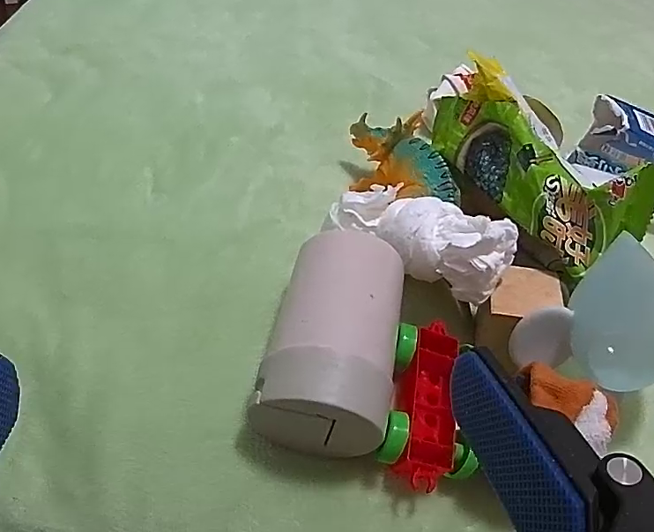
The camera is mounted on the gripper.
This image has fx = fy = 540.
(1) 15 centimetres — is the red brick car at pixel [428, 413] closer than that to the camera?
Solution: Nope
(2) 10 centimetres — is the green snack wrapper at pixel [525, 175] closer than that to the camera?
Solution: Nope
(3) 30 centimetres — is the grey cylinder at pixel [336, 342] closer than that to the camera?
Solution: Yep
(4) 10 centimetres — is the crumpled white tissue at pixel [446, 241] closer than that to the camera?
Solution: Nope
(5) 20 centimetres — is point [303, 194] closer than that to the camera?
Solution: Nope
(6) 20 centimetres — is the green bed at pixel [146, 60] closer than that to the camera?
Solution: Nope
(7) How far away does the dinosaur at pixel [402, 157] sit from the point where this was shot? (in cm) Number only.
Solution: 27.5
(8) Point [100, 80] to the crumpled white tissue at pixel [446, 241], how far? (in cm) Number only.
Solution: 26.3
